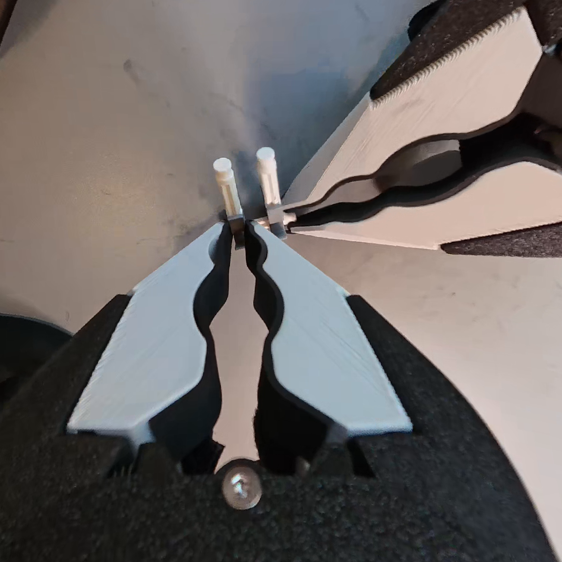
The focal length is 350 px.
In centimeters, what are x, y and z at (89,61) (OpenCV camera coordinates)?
(-8.2, -9.4, 13.5)

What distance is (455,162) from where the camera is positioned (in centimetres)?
14.9

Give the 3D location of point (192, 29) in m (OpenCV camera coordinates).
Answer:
(-0.039, -0.108, 0.141)

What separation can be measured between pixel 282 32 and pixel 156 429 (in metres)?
0.163

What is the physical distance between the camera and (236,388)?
19.3 cm

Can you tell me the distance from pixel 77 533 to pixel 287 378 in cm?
4.3

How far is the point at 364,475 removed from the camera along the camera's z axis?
0.206 ft

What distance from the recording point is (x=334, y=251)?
0.183 m

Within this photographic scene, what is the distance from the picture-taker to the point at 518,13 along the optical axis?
0.093m

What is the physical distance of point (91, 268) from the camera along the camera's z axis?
159mm

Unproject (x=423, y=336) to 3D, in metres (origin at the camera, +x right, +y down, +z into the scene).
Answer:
(0.077, 0.030, 0.208)

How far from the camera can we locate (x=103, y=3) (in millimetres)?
131

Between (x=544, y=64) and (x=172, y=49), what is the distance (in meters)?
0.131

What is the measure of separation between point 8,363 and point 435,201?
0.620 feet

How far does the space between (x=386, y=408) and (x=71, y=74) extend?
0.170m

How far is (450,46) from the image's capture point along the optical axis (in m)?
0.100

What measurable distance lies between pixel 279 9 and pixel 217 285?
0.128 m

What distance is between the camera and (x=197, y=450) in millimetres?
193
